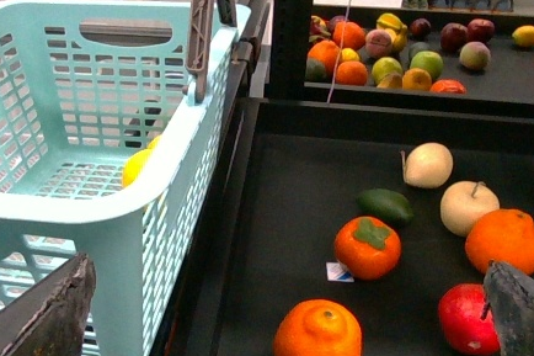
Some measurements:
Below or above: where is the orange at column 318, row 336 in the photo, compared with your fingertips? Below.
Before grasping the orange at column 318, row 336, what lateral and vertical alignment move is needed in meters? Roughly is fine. right 0.06, then down 0.31
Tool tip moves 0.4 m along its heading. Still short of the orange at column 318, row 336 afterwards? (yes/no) No.
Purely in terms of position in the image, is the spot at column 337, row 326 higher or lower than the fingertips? Lower.
